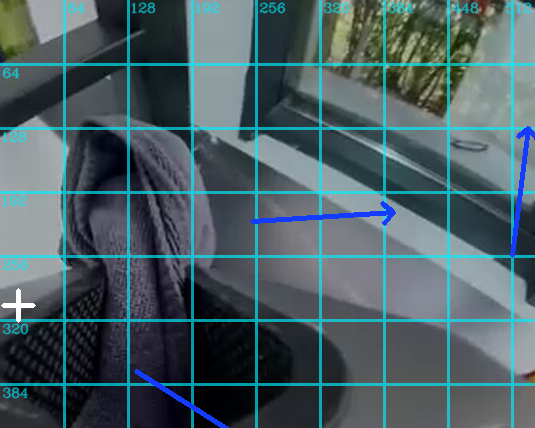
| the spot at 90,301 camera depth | 3.3 in. |
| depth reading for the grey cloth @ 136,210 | 3.7 in. |
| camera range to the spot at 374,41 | 24.6 in. |
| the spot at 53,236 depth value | 7.3 in. |
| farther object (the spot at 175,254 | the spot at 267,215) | The spot at 267,215. |
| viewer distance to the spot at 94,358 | 3.7 in. |
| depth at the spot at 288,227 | 8.4 in. |
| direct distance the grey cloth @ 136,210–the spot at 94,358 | 2.3 in. |
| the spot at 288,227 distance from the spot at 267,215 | 0.6 in. |
